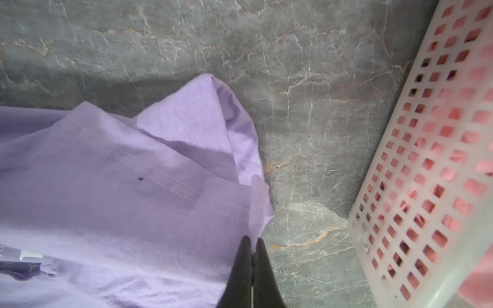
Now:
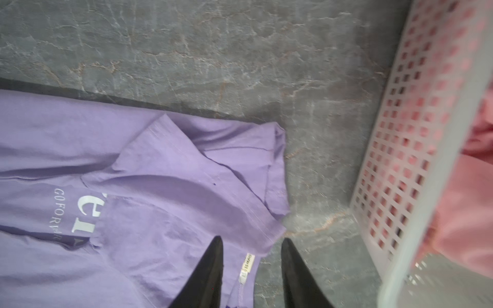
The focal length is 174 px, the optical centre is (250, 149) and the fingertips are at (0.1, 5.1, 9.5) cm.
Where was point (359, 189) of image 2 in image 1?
[360, 205]
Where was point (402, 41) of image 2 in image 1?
[433, 25]
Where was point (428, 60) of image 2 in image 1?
[472, 56]
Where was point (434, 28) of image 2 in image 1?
[486, 9]
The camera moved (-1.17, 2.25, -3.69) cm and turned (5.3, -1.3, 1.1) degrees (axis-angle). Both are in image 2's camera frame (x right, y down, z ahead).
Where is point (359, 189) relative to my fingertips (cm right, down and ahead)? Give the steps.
In image 1: (360, 205)
Lens distortion: small
Corrected for the turn = (360, 205) rotated by (-5.3, 1.3, -1.1) degrees = (371, 222)
Shift in y = 222 - 189 = 33 px
Pixels from centre = 222 - 149 = 73 px
Depth = (focal length * move down - pixels from centre * move ahead) / shift = (174 * 2.25 - 73 * (-3.69)) / 33 = (391.5 - (-269.37)) / 33 = 660.87 / 33 = 20.0 cm
Right of the camera ~ 12.6 cm
Down from the camera ~ 4.3 cm
Offset = (right, down, depth) - fingertips = (12.6, 4.3, 20.0) - (0.1, 5.1, 9.5) = (12.5, -0.8, 10.5) cm
Between the fingers? no
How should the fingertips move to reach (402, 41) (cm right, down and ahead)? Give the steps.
In image 1: (433, 25)
Lens distortion: small
Corrected for the turn = (433, 25) rotated by (-5.3, 1.3, -1.1) degrees = (428, 42)
Shift in x = 428 - 402 = 26 px
Pixels from centre = 428 - 250 = 178 px
Depth = (focal length * move right - pixels from centre * move ahead) / shift = (174 * (-1.17) - 178 * (-3.69)) / 26 = (-203.58 - (-656.82)) / 26 = 453.24 / 26 = 17.4 cm
Right of the camera ~ 15.3 cm
Down from the camera ~ -10.1 cm
Offset = (right, down, depth) - fingertips = (15.3, -10.1, 17.4) - (0.1, 5.1, 9.5) = (15.2, -15.2, 7.9) cm
Between the fingers? no
